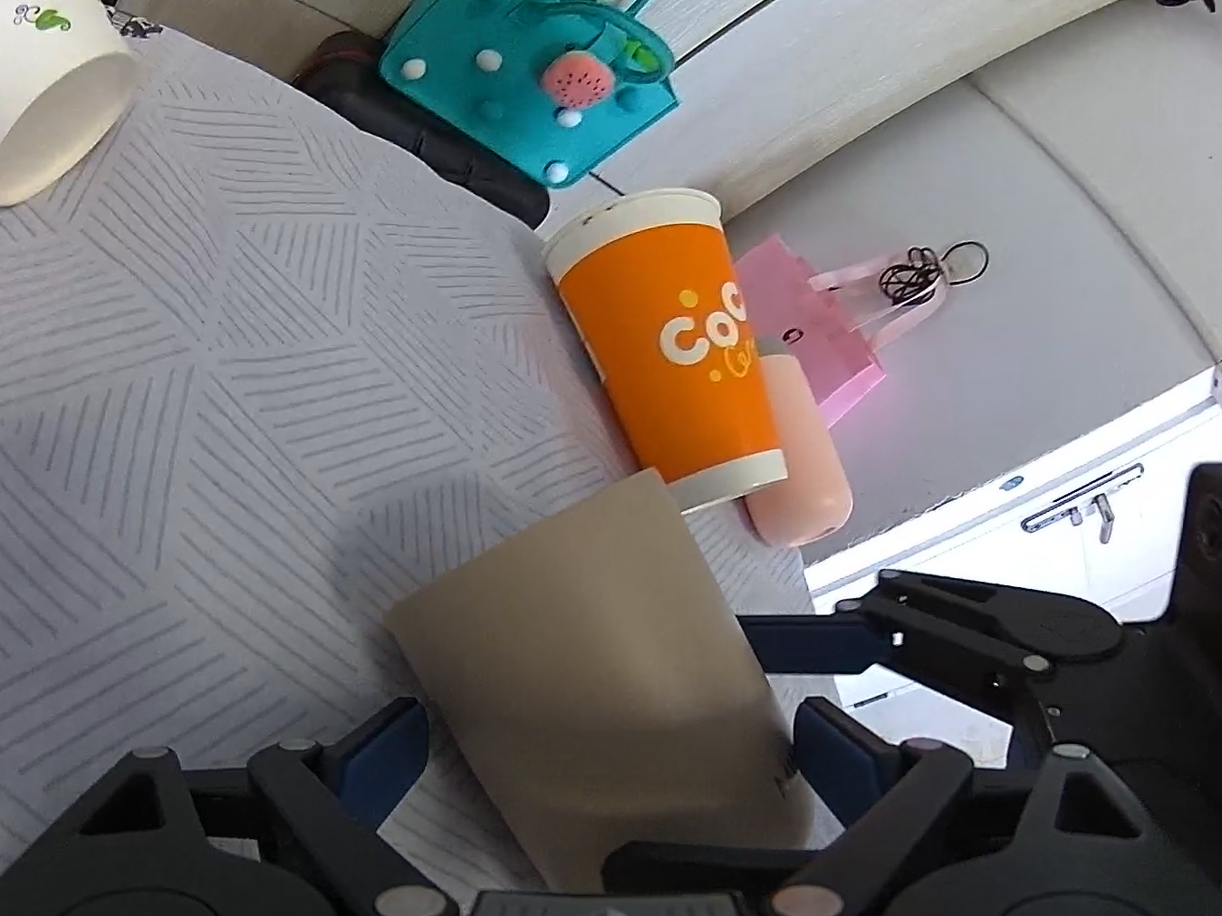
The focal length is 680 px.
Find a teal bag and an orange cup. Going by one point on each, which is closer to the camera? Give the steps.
Teal bag: pixel (553, 79), depth ≈ 56.2 cm
Orange cup: pixel (643, 274), depth ≈ 26.3 cm
Comparison: 26.3 < 56.2
Closer to the camera: orange cup
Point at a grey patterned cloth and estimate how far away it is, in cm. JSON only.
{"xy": [196, 406], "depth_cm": 14.4}
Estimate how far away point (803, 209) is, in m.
1.046
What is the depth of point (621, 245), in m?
0.263
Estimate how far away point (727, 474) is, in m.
0.268
